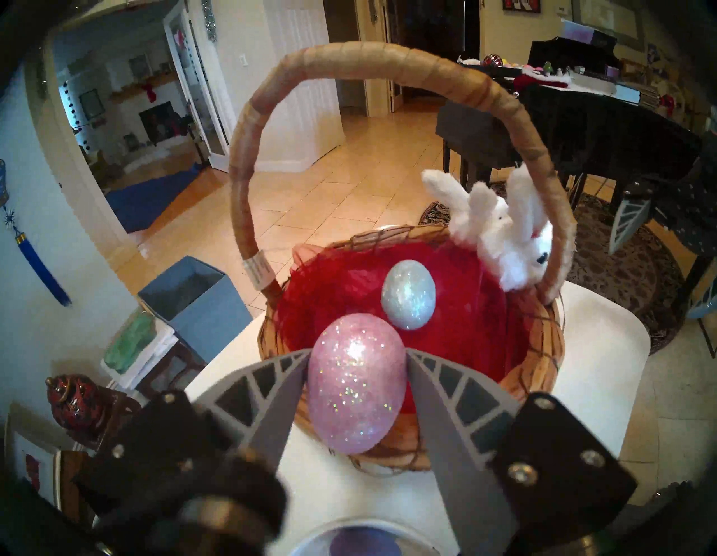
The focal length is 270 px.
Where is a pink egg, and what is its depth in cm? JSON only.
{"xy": [356, 382], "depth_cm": 10.6}
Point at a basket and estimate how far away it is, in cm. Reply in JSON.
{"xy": [543, 349], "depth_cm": 17.3}
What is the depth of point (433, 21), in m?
3.296
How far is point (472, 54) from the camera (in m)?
3.369
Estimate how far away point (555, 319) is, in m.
0.186
